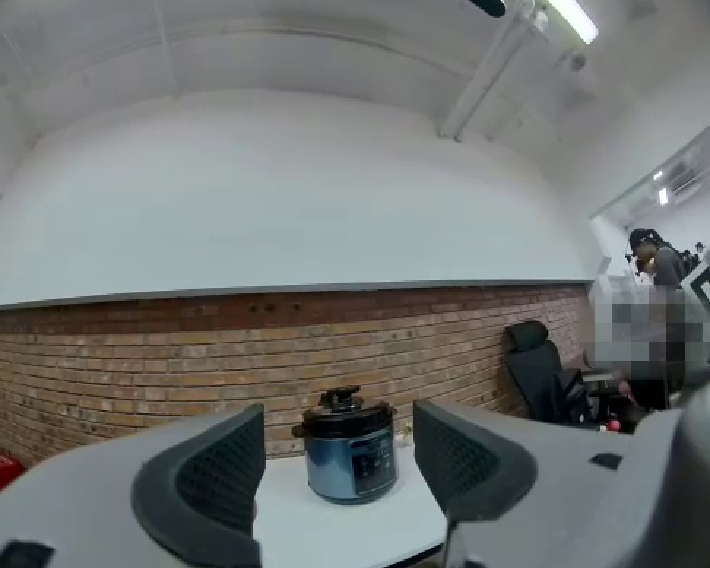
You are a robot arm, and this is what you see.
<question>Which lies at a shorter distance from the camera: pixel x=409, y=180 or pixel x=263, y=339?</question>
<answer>pixel x=263, y=339</answer>
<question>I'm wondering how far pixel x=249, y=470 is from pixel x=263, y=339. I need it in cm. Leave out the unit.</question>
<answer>89.2</answer>
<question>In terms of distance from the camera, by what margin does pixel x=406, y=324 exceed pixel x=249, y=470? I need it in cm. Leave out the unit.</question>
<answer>100.8</answer>
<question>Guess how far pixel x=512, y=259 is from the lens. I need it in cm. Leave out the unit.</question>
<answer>130.4</answer>
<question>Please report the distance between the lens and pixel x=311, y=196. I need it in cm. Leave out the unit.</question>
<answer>104.8</answer>
